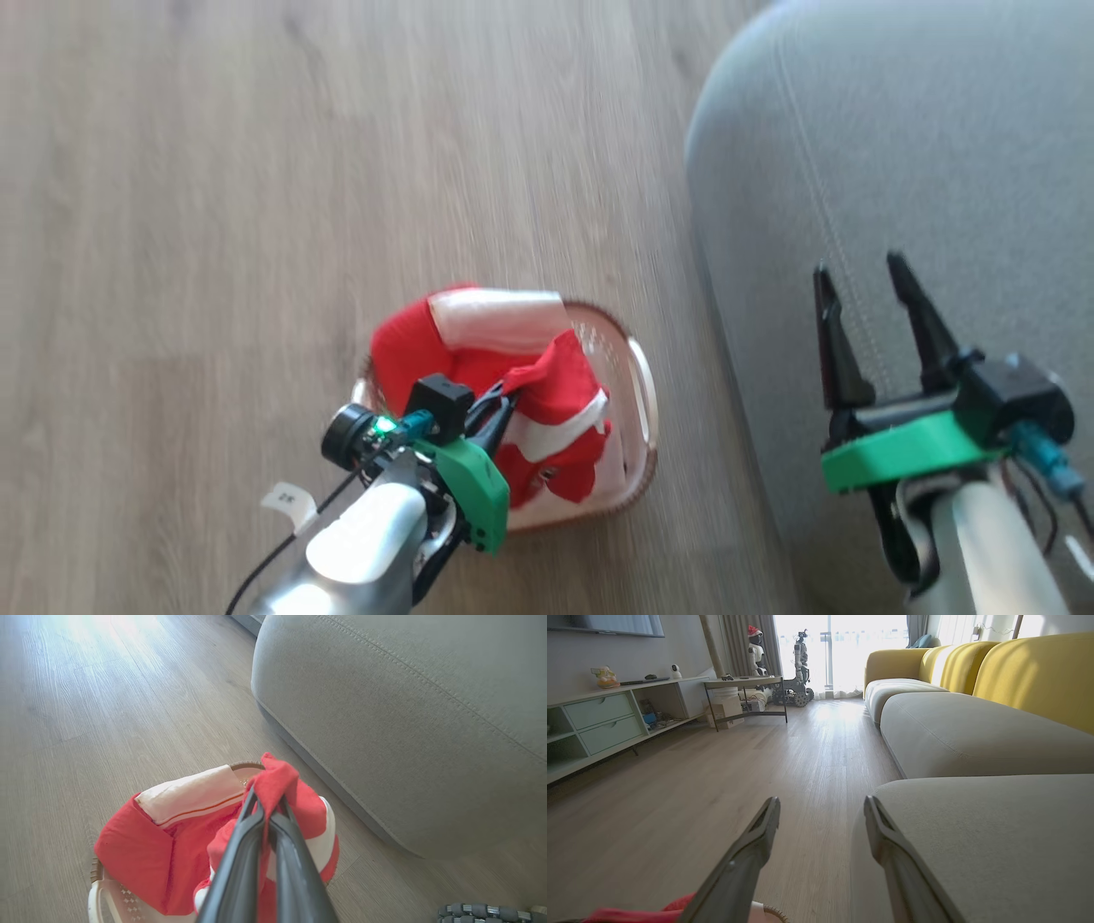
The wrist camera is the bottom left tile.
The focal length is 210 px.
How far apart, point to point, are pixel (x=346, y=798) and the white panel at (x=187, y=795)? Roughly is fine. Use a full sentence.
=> In the real scene, pixel (x=346, y=798) and the white panel at (x=187, y=795) are separated by 0.31 meters, point to point.
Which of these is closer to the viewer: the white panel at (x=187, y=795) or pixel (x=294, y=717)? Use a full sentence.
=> Of the white panel at (x=187, y=795) and pixel (x=294, y=717), the lower depth value goes to the white panel at (x=187, y=795).
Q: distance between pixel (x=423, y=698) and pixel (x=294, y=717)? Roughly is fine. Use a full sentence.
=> Pixel (x=423, y=698) and pixel (x=294, y=717) sit about 0.23 meters from each other.
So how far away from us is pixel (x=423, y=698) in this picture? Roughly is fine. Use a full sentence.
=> The camera is separated from pixel (x=423, y=698) by 0.27 meters.
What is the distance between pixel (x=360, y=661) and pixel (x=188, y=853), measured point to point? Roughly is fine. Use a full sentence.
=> From pixel (x=360, y=661) to pixel (x=188, y=853) it is 0.39 meters.
